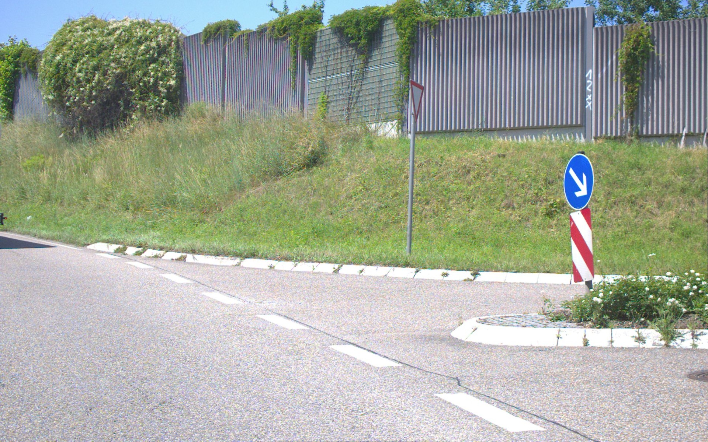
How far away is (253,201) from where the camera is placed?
3093 cm

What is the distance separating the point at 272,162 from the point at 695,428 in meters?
25.1

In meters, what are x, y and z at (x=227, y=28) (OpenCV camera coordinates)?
(-4.13, -6.23, 42.00)

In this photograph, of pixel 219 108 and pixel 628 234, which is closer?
pixel 628 234

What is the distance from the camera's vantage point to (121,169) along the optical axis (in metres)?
37.8

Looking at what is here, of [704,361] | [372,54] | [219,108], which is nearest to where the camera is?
[704,361]

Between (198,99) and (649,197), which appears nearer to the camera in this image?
(649,197)

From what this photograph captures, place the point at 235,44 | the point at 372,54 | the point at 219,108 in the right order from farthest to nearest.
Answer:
the point at 235,44 → the point at 219,108 → the point at 372,54

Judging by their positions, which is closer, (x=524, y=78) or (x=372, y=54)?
(x=524, y=78)

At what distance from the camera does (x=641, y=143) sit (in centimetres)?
2875

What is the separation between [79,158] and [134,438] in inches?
1378

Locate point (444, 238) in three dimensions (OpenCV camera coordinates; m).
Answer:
(1.86, 0.43, 25.37)

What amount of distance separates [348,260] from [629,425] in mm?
13307

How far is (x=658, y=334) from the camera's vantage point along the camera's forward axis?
39.4ft

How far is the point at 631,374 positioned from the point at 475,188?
17.5m

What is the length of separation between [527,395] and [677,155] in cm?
1940

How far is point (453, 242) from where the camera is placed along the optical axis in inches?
972

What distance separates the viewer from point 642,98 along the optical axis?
2978 centimetres

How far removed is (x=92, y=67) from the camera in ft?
146

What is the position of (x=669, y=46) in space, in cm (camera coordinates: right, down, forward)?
(742, -395, 2956)

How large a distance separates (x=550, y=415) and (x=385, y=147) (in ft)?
75.6

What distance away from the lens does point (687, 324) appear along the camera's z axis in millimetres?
12147

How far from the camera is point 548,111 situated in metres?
31.1
